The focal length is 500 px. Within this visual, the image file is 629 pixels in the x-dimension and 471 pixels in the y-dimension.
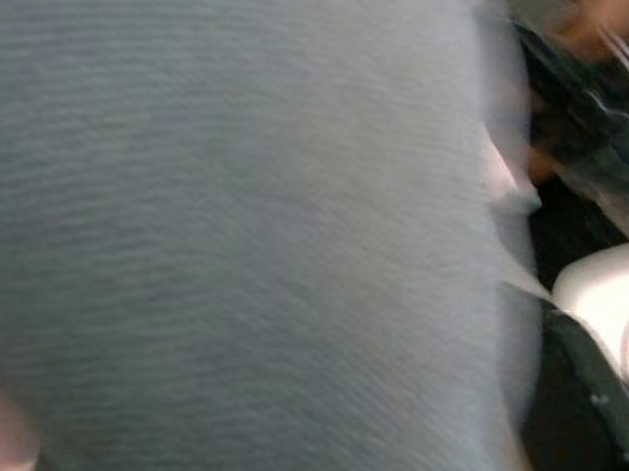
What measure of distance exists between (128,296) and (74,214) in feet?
0.034

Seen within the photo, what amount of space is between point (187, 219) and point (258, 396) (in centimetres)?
2.1

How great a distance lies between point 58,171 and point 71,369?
2.2cm

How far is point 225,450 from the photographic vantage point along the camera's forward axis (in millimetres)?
56

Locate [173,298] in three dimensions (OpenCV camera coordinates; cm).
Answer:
(-1.5, 0.7, 5.3)

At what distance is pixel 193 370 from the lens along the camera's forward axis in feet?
0.178

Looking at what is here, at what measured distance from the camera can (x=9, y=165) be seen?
51 millimetres

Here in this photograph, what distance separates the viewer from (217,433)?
0.182ft

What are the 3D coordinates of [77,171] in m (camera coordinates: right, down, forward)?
(-0.025, -0.007, 0.052)

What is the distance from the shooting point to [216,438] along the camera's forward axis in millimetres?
55

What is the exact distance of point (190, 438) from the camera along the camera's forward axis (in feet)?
0.182

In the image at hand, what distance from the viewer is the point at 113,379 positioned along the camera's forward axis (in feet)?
0.177

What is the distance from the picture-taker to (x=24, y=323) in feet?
0.177

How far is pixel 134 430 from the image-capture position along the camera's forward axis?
0.183ft

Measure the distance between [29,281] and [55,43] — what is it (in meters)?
0.026

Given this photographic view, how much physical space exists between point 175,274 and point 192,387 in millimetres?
13

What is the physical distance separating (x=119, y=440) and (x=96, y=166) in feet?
0.103

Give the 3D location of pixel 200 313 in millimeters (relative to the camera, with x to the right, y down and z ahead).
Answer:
(-12, 9, 54)
